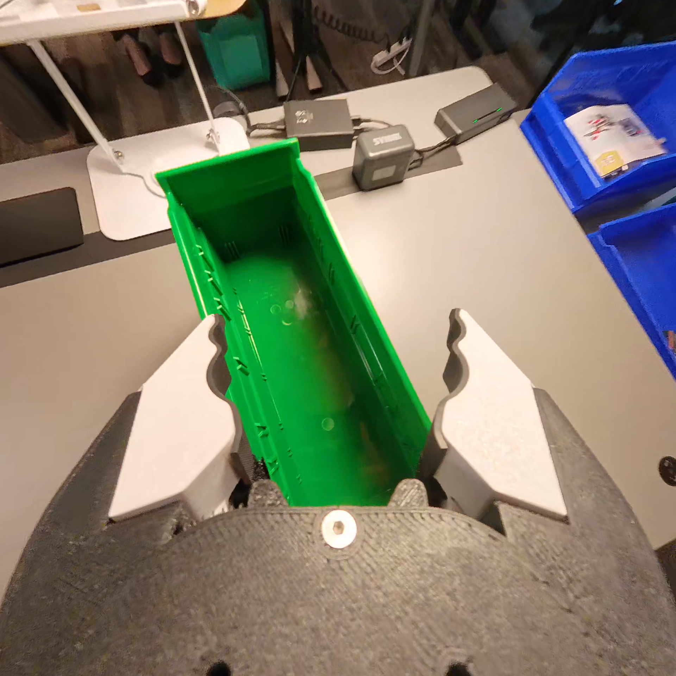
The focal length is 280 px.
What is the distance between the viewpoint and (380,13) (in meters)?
1.773

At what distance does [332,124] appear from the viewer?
425mm

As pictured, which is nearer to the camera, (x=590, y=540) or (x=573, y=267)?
(x=590, y=540)

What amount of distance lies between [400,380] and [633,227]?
1.920 feet

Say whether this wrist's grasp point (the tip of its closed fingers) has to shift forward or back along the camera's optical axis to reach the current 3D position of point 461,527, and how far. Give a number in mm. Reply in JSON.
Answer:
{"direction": "back", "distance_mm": 102}

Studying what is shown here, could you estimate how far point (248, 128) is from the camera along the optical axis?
437 mm

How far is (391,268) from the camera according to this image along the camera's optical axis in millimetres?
402

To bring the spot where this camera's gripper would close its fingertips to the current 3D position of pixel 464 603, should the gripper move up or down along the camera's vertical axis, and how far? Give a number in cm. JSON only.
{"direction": "down", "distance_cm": 5.6}

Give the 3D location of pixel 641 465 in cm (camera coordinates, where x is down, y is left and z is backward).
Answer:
(16.0, -38.0, -35.5)

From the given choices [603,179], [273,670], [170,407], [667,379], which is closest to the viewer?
[273,670]

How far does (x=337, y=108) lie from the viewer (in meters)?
0.433

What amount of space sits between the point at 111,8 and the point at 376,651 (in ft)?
1.576

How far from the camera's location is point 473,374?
9.0 cm

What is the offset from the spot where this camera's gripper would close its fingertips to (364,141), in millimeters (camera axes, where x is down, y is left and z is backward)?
(-246, -35, -226)

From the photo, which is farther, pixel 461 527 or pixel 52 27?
pixel 52 27

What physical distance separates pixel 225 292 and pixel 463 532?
0.244 meters

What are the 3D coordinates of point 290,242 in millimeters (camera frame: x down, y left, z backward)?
(-100, 50, -296)

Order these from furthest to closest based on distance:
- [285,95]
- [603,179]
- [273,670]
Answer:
1. [285,95]
2. [603,179]
3. [273,670]

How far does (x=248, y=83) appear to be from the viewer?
1571mm

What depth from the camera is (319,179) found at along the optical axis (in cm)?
43.1

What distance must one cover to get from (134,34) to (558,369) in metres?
2.343

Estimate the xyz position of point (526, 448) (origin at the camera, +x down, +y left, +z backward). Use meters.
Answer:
(0.026, -0.045, -0.068)

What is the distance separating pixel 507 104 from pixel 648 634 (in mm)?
641

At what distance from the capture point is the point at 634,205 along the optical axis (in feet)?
1.781

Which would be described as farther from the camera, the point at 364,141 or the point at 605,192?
the point at 605,192

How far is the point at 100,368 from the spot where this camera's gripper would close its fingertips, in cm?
35.0

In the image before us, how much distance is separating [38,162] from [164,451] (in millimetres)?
586
